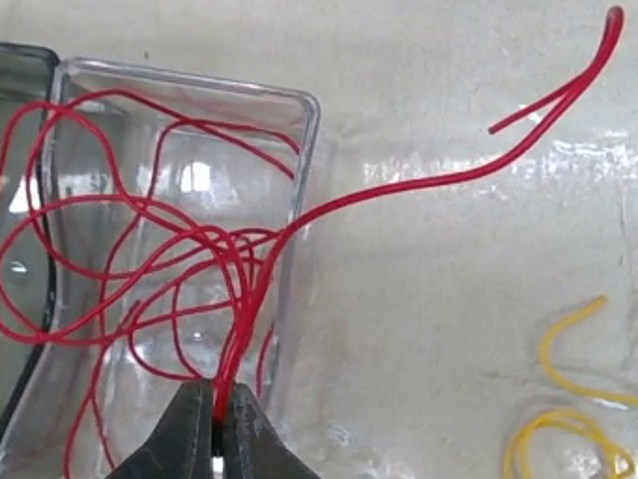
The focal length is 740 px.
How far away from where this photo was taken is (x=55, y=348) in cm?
24.5

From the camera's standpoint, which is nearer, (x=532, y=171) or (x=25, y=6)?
(x=532, y=171)

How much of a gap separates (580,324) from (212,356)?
0.129 m

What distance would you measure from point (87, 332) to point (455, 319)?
0.439 ft

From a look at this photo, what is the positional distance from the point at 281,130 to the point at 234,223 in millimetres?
38

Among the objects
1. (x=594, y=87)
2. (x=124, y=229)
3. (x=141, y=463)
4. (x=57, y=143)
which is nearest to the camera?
(x=141, y=463)

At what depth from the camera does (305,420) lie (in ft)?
0.885

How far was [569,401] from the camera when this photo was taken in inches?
10.06

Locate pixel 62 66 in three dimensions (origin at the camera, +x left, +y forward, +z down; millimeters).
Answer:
(77, 219, -52)

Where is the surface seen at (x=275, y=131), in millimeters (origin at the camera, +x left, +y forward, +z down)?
(16, 270, -38)

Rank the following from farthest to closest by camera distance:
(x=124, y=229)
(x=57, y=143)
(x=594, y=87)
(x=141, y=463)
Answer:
(x=124, y=229) → (x=594, y=87) → (x=57, y=143) → (x=141, y=463)

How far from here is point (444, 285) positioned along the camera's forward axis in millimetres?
263

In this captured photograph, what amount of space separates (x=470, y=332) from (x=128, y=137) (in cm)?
14.5

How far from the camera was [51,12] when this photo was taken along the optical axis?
0.288 m

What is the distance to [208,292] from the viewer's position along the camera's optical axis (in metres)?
0.275

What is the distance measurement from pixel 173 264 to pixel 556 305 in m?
0.136

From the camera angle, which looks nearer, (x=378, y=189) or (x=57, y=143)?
(x=57, y=143)

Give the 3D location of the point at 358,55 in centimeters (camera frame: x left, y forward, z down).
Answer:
(-1.3, 26.9, -6.4)

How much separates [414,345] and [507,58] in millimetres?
101

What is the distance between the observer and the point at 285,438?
271 millimetres

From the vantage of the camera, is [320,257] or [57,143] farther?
[320,257]

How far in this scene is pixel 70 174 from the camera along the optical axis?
10.15 inches

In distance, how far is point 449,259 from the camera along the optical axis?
26.3cm
